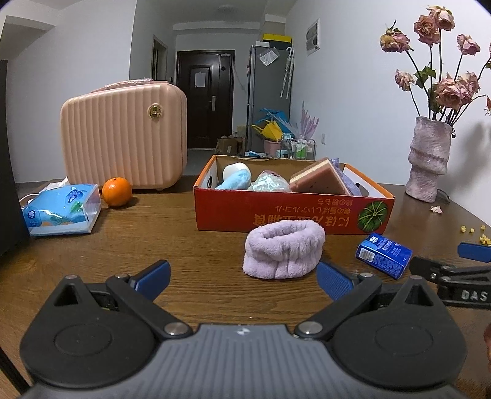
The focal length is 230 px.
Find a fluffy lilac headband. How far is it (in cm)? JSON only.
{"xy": [284, 250], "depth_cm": 23.9}
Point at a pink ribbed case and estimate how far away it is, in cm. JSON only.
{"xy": [123, 135], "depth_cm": 41.4}
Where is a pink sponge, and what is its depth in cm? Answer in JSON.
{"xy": [319, 182], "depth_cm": 31.7}
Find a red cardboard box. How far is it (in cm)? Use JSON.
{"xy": [291, 211], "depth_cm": 33.0}
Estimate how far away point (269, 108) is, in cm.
280.5
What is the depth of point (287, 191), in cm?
32.0
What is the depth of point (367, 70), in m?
1.04
